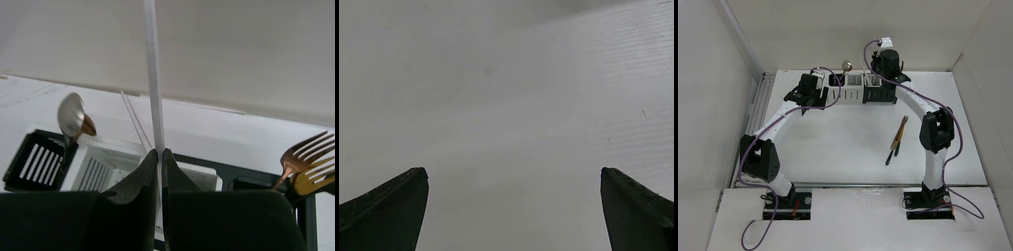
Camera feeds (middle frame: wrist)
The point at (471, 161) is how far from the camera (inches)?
12.4 inches
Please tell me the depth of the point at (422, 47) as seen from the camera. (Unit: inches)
12.5 inches
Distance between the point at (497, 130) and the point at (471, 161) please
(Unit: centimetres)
3.5 centimetres
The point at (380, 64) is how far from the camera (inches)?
12.8 inches
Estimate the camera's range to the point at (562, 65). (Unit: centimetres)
29.2 centimetres
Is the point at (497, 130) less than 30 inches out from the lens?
yes
